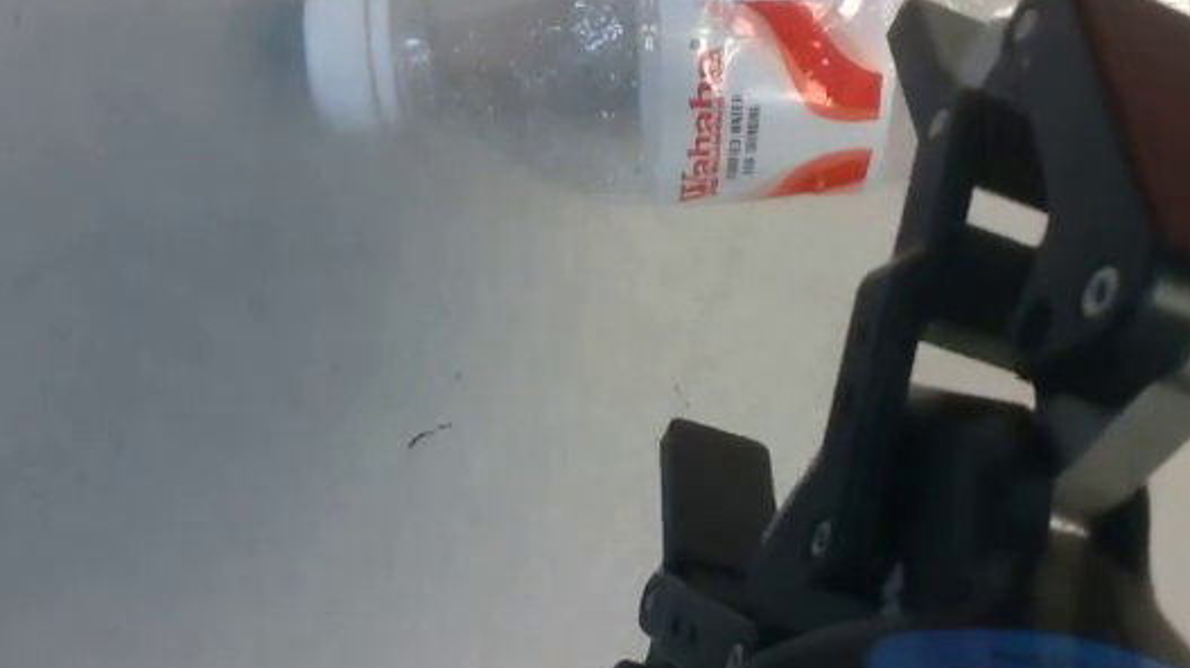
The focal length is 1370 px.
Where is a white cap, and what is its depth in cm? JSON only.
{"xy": [346, 12], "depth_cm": 28.8}
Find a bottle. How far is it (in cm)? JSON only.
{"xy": [667, 34], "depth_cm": 27.4}
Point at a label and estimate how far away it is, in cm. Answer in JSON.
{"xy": [768, 91], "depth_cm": 28.1}
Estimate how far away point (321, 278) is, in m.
0.377
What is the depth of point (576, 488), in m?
0.440
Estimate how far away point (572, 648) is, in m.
0.494
